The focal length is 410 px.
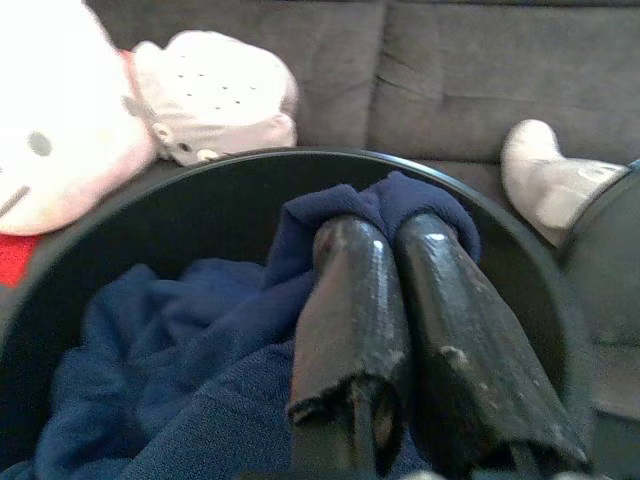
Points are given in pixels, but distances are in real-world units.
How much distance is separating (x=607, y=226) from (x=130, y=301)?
37.5 cm

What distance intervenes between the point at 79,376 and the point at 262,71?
606 mm

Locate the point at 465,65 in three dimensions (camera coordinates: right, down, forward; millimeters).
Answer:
(284, -334, 789)

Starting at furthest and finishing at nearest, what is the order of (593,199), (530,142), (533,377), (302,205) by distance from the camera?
1. (530,142)
2. (593,199)
3. (302,205)
4. (533,377)

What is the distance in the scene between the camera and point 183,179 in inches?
12.07

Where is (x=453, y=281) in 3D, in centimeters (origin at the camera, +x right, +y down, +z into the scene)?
(2.1, 0.7, 6.3)

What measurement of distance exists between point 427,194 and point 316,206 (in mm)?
27

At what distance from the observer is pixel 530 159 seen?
705mm

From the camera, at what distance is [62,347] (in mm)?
236

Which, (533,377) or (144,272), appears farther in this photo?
(144,272)

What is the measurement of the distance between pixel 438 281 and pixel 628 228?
1.164ft

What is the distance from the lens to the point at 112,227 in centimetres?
27.7

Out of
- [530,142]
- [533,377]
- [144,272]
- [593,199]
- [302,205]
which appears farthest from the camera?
[530,142]

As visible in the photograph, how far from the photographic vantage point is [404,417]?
0.198 ft

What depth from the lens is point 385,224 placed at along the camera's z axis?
3.26 inches

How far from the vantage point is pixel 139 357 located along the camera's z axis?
0.23 meters

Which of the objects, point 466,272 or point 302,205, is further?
point 302,205

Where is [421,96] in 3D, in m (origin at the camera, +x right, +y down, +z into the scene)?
(0.205, -0.283, 0.817)

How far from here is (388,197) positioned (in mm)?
89

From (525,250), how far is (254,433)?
19.3 centimetres

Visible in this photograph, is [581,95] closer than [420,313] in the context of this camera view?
No

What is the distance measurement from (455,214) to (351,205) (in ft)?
0.07

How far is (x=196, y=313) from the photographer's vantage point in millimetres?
248
